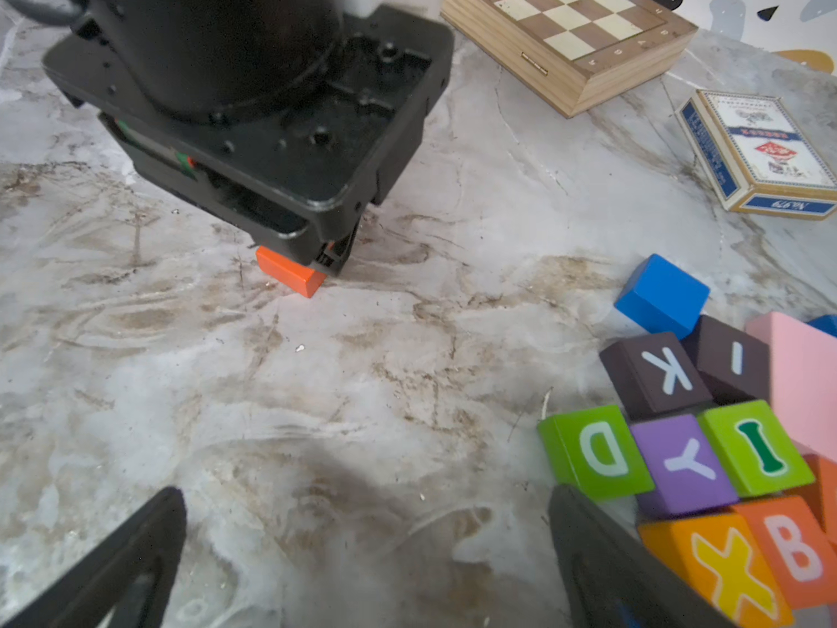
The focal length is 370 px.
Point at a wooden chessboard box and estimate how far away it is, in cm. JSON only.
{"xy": [581, 37], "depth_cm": 25.8}
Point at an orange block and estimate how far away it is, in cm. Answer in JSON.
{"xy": [710, 550], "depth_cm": 12.6}
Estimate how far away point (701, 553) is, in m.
0.126
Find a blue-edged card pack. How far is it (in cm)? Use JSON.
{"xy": [766, 171], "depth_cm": 21.9}
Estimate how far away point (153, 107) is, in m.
0.100
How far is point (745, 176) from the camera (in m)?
0.217
